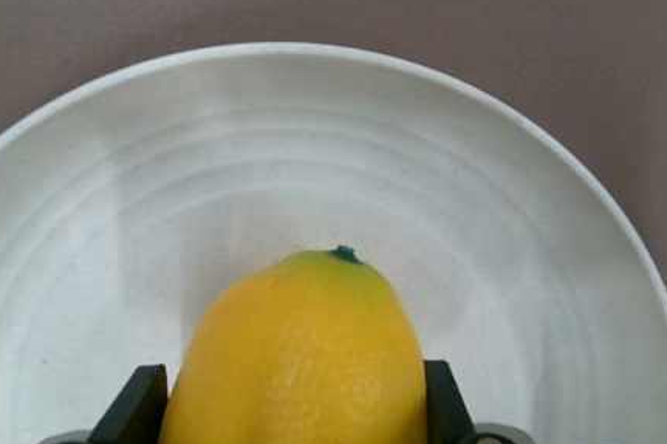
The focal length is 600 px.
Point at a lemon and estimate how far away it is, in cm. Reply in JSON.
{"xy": [291, 435], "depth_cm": 11.5}
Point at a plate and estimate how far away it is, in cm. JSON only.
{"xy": [65, 265], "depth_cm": 15.9}
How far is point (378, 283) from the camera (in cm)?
14.4
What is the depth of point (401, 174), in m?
0.159
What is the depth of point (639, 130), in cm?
17.7
